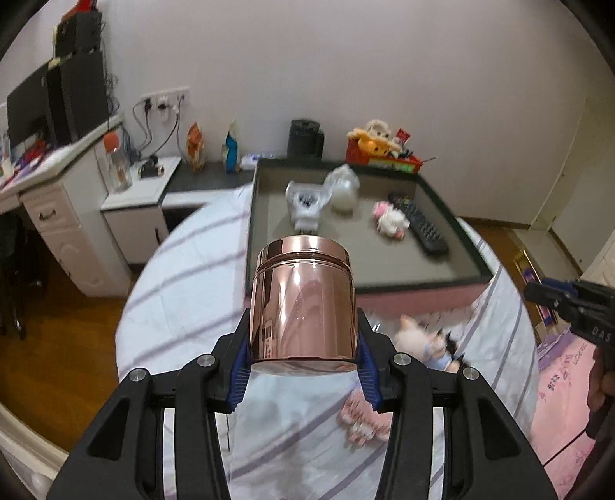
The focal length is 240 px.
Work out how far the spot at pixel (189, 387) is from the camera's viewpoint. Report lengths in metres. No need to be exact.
Estimated at 0.06 m.
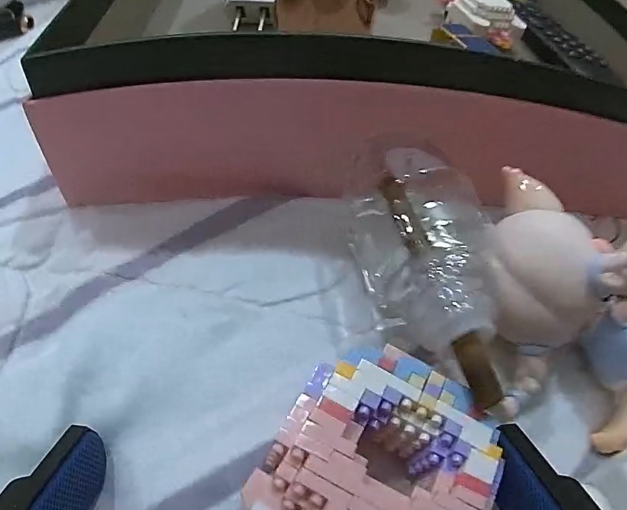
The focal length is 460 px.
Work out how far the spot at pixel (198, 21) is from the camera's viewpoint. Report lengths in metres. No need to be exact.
Estimated at 0.22 m.
